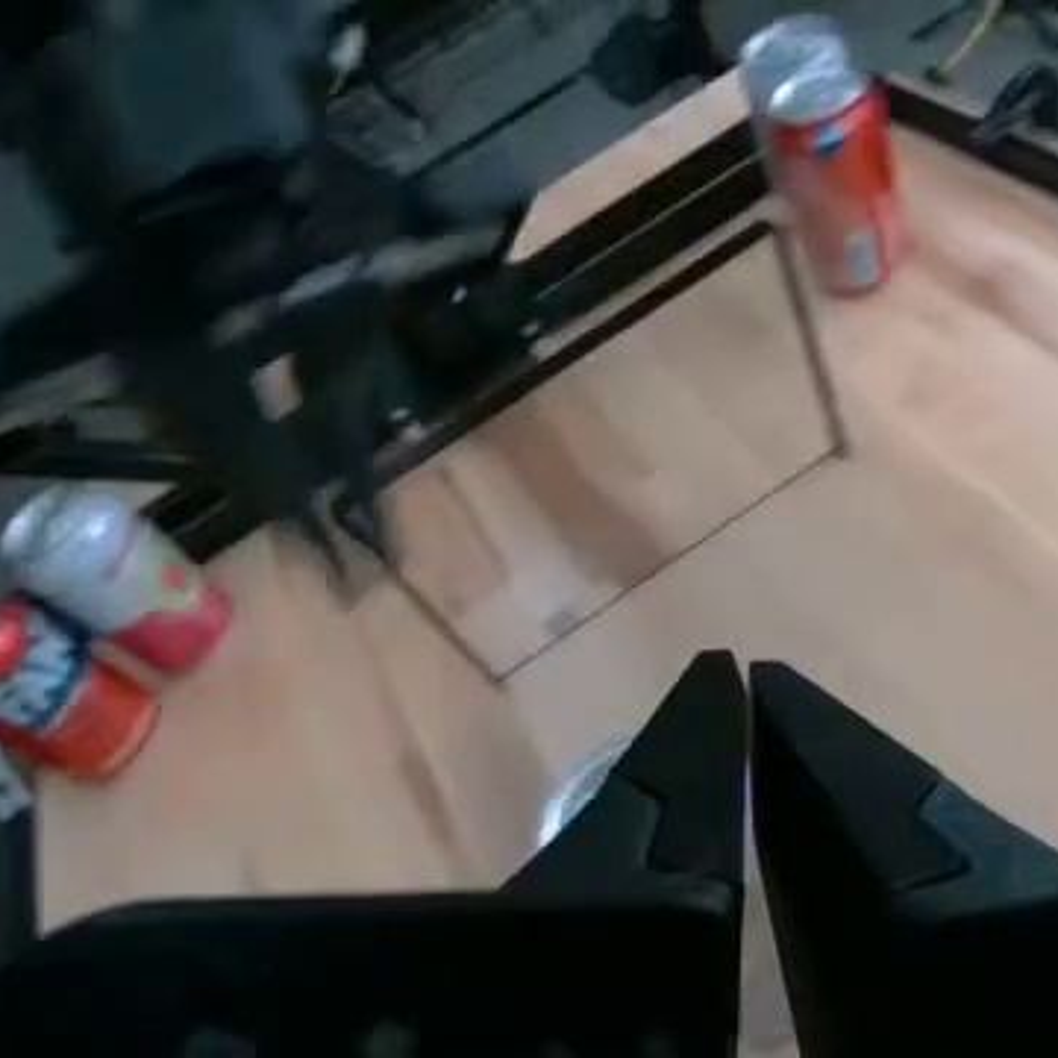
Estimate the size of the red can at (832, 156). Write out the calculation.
True span ≈ 13.2 cm
Opposite edges: (819, 65), (853, 295)
Apparent span = √((853 − 819)² + (295 − 65)²) = 232 px
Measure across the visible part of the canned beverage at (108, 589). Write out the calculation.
True span ≈ 6.7 cm
Opposite edges: (85, 626), (150, 525)
Apparent span = √((150 − 85)² + (626 − 525)²) = 120 px
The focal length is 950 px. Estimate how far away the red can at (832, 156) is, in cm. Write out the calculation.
Depth = focal length × true span / apparent span = 950 × 13.2 / 232 = 54.1 cm
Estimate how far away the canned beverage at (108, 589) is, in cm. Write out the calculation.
Depth = focal length × true span / apparent span = 950 × 6.7 / 120 = 53.0 cm
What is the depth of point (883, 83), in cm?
70.9
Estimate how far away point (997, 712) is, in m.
0.41
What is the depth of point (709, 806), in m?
0.07
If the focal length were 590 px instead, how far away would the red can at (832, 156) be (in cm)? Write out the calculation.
Depth = focal length × true span / apparent span = 590 × 13.2 / 232 = 33.6 cm
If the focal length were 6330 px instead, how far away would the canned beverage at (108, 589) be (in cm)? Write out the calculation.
Depth = focal length × true span / apparent span = 6330 × 6.7 / 120 = 353.4 cm
